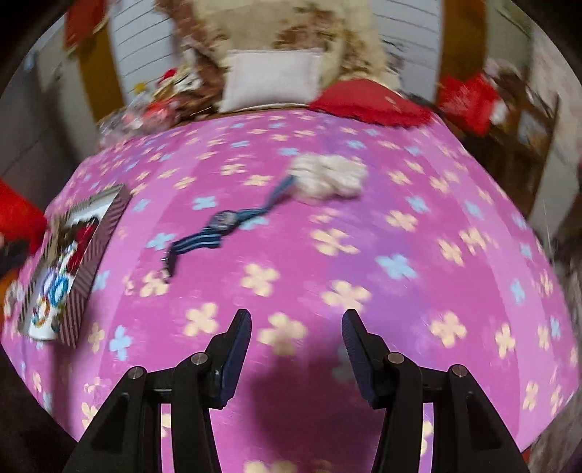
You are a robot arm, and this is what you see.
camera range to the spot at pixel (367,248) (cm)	25
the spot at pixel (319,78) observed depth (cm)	75
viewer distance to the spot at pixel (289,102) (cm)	74
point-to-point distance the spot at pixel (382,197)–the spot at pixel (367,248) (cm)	11
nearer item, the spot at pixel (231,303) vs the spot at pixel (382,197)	spot at pixel (231,303)
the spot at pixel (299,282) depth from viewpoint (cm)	23
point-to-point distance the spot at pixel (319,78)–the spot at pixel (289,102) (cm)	22
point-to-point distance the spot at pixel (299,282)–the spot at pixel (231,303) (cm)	7
